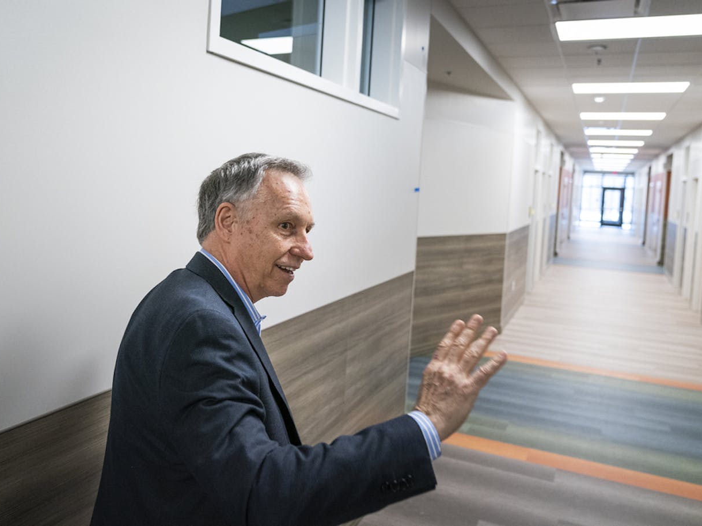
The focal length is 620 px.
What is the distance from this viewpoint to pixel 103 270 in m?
1.55

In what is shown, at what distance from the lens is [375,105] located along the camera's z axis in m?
3.30

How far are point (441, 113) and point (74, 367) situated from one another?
5976mm

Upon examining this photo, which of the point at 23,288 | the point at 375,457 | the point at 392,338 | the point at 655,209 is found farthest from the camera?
the point at 655,209

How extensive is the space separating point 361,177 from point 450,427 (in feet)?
6.92

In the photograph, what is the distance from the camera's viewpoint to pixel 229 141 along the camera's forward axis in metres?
2.04

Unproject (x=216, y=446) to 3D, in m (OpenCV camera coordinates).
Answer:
(-0.23, 0.31, 1.05)

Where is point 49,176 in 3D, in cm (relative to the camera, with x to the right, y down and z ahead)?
(-66, -19, 136)

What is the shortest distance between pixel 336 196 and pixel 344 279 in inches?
16.9

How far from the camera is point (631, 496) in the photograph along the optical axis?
12.1ft

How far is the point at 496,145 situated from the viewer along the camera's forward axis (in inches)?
310

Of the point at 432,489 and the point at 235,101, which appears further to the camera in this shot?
the point at 235,101

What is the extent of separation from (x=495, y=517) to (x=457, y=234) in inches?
167

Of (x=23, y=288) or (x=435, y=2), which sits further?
(x=435, y=2)

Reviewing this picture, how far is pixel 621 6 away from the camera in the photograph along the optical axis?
180 inches

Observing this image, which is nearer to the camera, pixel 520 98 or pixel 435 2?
pixel 435 2

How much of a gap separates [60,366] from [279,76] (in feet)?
4.33

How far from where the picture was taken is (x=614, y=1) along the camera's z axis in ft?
14.7

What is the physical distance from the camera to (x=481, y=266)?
774cm

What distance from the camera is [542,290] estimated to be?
1171cm

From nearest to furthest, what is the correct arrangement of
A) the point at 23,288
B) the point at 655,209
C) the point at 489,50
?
1. the point at 23,288
2. the point at 489,50
3. the point at 655,209

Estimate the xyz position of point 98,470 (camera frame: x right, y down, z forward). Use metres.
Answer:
(-0.65, 0.53, 1.60)

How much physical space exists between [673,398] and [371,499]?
17.9ft
